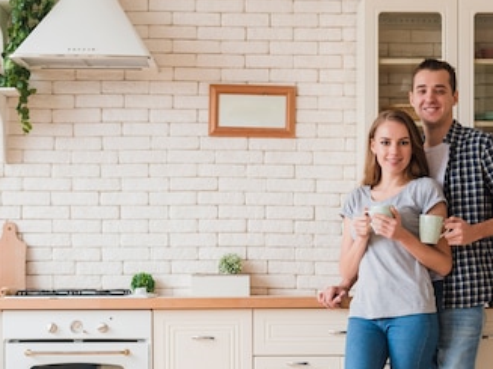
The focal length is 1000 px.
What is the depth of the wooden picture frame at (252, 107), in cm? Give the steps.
Edges: (208, 110), (295, 111)
Actual span: about 37.3 cm
Span in the image = sqrt((295 - 208)^2 + (111 - 110)^2) = 87 px
Depth = focal length * actual span / span in the image = 1000 * 37.3 / 87 = 428.7 cm
